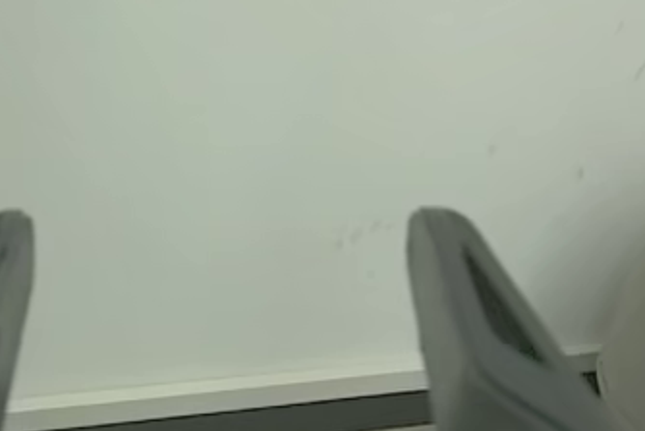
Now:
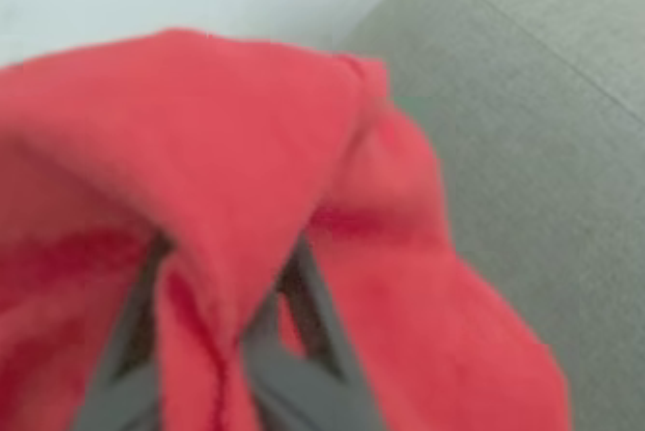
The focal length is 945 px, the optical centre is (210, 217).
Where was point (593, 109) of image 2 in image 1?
out of view
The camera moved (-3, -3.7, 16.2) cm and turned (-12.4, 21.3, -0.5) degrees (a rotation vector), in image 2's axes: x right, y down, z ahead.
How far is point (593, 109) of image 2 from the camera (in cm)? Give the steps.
Same point in image 1: out of view, so can't triangulate
Estimated depth ≈ 48.0 cm
